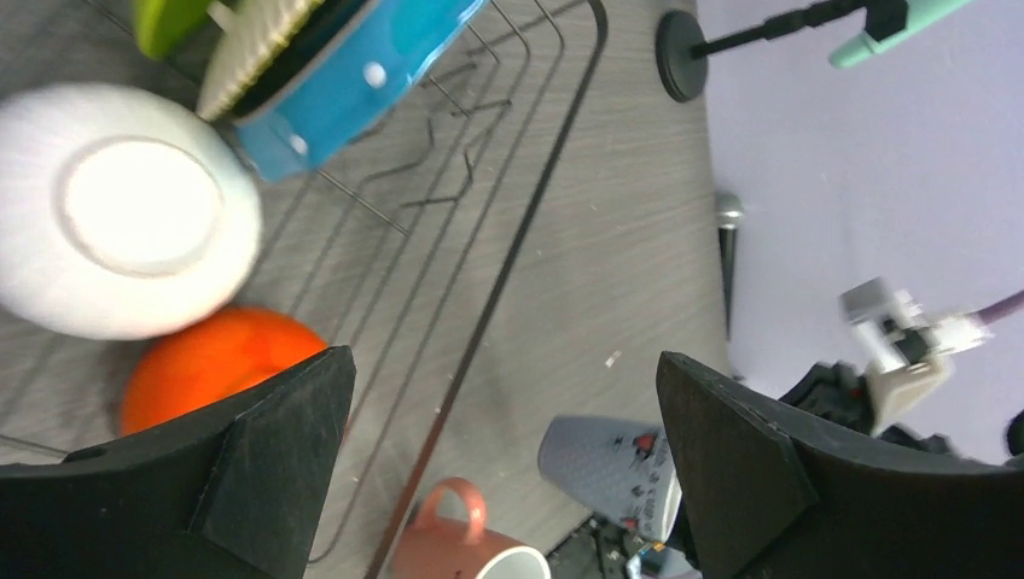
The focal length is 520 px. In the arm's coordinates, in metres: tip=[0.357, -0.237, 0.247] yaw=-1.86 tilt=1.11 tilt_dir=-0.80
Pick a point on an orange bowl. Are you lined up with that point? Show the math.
Orange bowl: pixel (211, 361)
Going straight down, the gripper lands at: (276, 331)
Error right in the picture ≈ -0.030 m
Error up in the picture ≈ -0.013 m
Picture right, in the arm's axes = (cos(yaw), sin(yaw)) = (cos(-1.86), sin(-1.86)) = (-0.285, -0.958)
Picture up, in the arm's axes = (-sin(yaw), cos(yaw)) = (0.958, -0.285)
Move = error right · picture right + error up · picture up = -0.030 · (-0.285, -0.958) + (-0.013) · (0.958, -0.285) = (-0.004, 0.032) m
Target = tip + move = (0.357, -0.237) + (-0.004, 0.032) = (0.353, -0.205) m
Distance to move = √((-0.004)² + 0.032²) = 0.032 m
Lined up (within 0.02 m)? 0.032 ≥ 0.02, so no
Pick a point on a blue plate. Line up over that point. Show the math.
Blue plate: pixel (385, 47)
Going straight down, the gripper lands at: (276, 331)
Error right in the picture ≈ -0.009 m, after correcting for the viewing angle (in raw pixels, the point is right of the landing spot)
Error up in the picture ≈ 0.104 m
Picture right, in the arm's axes = (cos(yaw), sin(yaw)) = (cos(-1.86), sin(-1.86)) = (-0.285, -0.958)
Picture up, in the arm's axes = (-sin(yaw), cos(yaw)) = (0.958, -0.285)
Move = error right · picture right + error up · picture up = -0.009 · (-0.285, -0.958) + 0.104 · (0.958, -0.285) = (0.102, -0.021) m
Target = tip + move = (0.357, -0.237) + (0.102, -0.021) = (0.459, -0.258) m
Distance to move = √(0.102² + (-0.021)²) = 0.104 m
Lined up before moving (within 0.02 m)? 0.104 ≥ 0.02, so no
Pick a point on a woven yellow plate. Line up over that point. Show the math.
Woven yellow plate: pixel (265, 23)
Going straight down, the gripper lands at: (276, 331)
Error right in the picture ≈ -0.038 m
Error up in the picture ≈ 0.114 m
Picture right, in the arm's axes = (cos(yaw), sin(yaw)) = (cos(-1.86), sin(-1.86)) = (-0.285, -0.958)
Picture up, in the arm's axes = (-sin(yaw), cos(yaw)) = (0.958, -0.285)
Move = error right · picture right + error up · picture up = -0.038 · (-0.285, -0.958) + 0.114 · (0.958, -0.285) = (0.120, 0.004) m
Target = tip + move = (0.357, -0.237) + (0.120, 0.004) = (0.477, -0.233) m
Distance to move = √(0.120² + 0.004²) = 0.120 m
Lined up before moving (within 0.02 m)? 0.120 ≥ 0.02, so no
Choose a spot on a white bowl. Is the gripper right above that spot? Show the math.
White bowl: pixel (129, 198)
Going straight down, the gripper lands at: (276, 331)
Error right in the picture ≈ -0.068 m
Error up in the picture ≈ 0.055 m
Picture right, in the arm's axes = (cos(yaw), sin(yaw)) = (cos(-1.86), sin(-1.86)) = (-0.285, -0.958)
Picture up, in the arm's axes = (-sin(yaw), cos(yaw)) = (0.958, -0.285)
Move = error right · picture right + error up · picture up = -0.068 · (-0.285, -0.958) + 0.055 · (0.958, -0.285) = (0.072, 0.049) m
Target = tip + move = (0.357, -0.237) + (0.072, 0.049) = (0.429, -0.188) m
Distance to move = √(0.072² + 0.049²) = 0.087 m
Lined up (within 0.02 m)? 0.087 ≥ 0.02, so no
